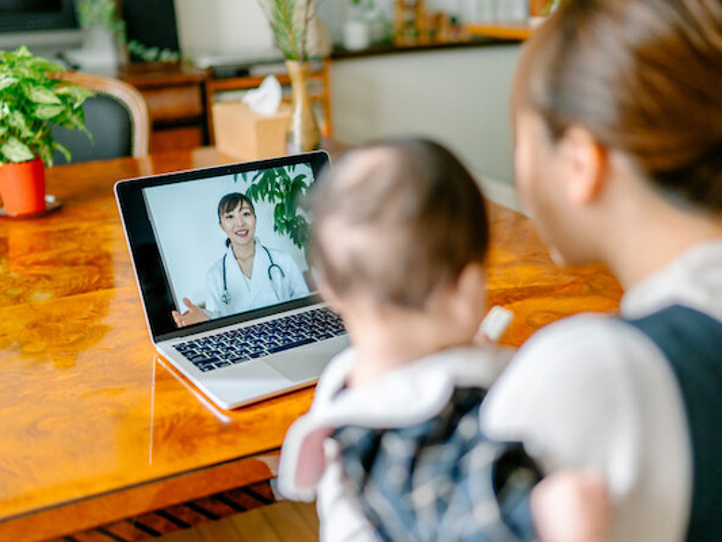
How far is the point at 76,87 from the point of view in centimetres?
183

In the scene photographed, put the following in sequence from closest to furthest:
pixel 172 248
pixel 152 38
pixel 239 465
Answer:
pixel 239 465 < pixel 172 248 < pixel 152 38

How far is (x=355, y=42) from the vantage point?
413 cm

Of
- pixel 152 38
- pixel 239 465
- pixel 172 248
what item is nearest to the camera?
pixel 239 465

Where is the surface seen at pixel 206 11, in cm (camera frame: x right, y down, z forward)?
(-72, -121, 406)

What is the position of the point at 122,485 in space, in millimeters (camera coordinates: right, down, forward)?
(-233, 210, 857)

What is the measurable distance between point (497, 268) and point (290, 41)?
92 cm

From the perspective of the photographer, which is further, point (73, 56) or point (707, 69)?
point (73, 56)

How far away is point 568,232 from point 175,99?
10.2ft

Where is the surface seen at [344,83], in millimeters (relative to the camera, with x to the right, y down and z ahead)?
(-77, -904, 4155)

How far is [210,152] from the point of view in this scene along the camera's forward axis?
231cm

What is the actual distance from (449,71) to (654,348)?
3937 mm

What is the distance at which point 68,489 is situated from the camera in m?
0.85

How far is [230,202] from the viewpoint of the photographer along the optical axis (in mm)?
1214

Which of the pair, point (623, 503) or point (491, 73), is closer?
point (623, 503)

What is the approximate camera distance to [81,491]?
2.79ft

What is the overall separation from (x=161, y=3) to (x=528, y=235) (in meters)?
2.73

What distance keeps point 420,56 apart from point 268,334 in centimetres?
334

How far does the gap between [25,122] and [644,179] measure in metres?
1.43

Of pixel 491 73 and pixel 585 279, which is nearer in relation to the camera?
pixel 585 279

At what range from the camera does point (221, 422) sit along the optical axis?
97cm

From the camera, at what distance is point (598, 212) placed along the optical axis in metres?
0.70

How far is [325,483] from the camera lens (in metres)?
0.79
